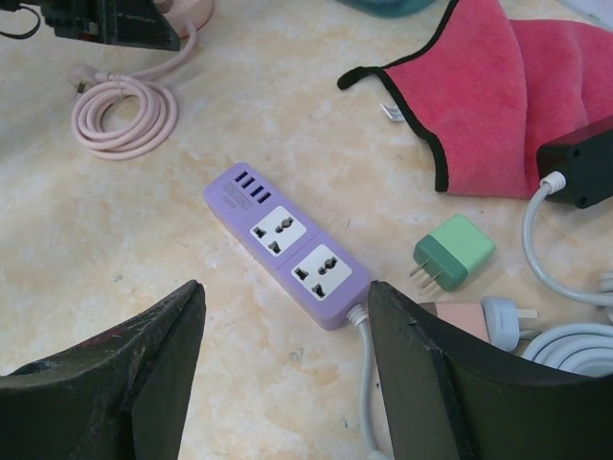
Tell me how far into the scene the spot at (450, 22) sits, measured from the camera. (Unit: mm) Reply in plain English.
Somewhere near 408 mm.

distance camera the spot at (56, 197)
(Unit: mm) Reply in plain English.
Close to 408 mm.

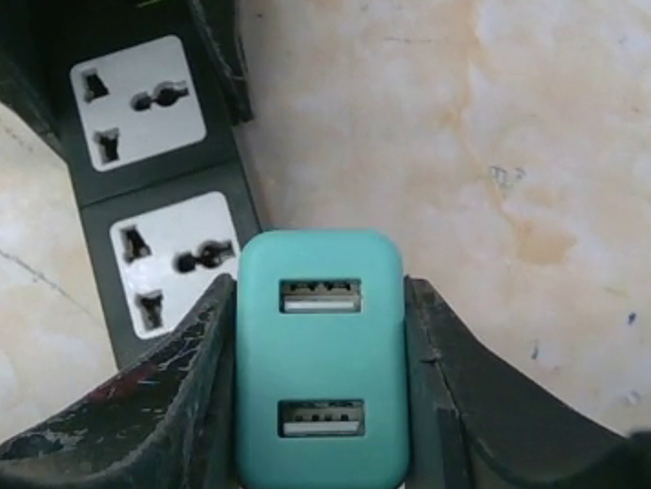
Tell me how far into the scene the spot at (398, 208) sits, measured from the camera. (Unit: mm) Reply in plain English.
Somewhere near 262 mm.

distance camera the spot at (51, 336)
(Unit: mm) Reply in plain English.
Close to 260 mm.

